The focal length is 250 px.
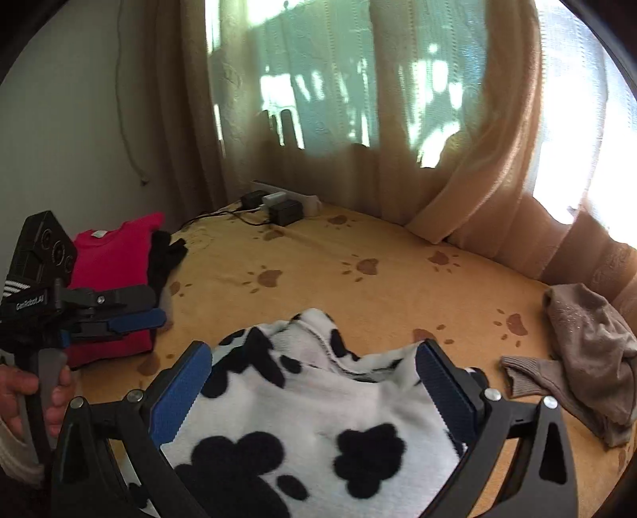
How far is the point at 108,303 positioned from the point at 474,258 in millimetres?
514

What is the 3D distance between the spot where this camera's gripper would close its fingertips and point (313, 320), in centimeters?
10.8

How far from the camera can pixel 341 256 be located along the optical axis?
0.423m

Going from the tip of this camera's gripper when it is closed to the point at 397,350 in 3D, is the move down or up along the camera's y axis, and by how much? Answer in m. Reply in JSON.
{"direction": "down", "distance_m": 0.045}

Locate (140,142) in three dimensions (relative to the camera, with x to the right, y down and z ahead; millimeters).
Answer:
(-772, -577, 776)

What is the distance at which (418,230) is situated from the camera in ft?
1.416

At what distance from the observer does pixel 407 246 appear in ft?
1.411

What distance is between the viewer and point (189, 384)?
0.083 m

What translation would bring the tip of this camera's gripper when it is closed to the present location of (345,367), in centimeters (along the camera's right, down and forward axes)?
(2.9, 5.5, 9.2)

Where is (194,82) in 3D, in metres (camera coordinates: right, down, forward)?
(-0.394, -0.624, 0.555)

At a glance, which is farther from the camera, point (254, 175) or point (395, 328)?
point (254, 175)

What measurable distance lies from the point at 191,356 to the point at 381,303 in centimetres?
28.1

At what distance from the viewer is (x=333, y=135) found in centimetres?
46.7

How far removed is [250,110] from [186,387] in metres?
0.724

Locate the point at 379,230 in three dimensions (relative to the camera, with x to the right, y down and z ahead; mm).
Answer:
(134, -84, 482)

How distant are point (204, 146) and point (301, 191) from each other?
42.1 centimetres

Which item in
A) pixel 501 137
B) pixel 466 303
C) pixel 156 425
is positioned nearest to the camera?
pixel 156 425

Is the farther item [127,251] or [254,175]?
[254,175]

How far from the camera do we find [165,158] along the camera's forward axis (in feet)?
2.932

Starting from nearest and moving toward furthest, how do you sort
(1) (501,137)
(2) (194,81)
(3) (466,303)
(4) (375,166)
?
(1) (501,137) < (3) (466,303) < (4) (375,166) < (2) (194,81)

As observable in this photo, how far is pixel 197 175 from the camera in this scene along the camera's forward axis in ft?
2.837

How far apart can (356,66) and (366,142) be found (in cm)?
17.0

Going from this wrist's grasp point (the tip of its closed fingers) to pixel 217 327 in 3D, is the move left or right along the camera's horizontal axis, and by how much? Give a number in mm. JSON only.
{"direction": "left", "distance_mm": 133}

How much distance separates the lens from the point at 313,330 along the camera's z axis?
0.743 feet

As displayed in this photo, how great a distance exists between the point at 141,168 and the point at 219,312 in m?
0.978

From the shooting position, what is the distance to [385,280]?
1.201 ft

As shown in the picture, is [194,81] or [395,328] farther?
[194,81]
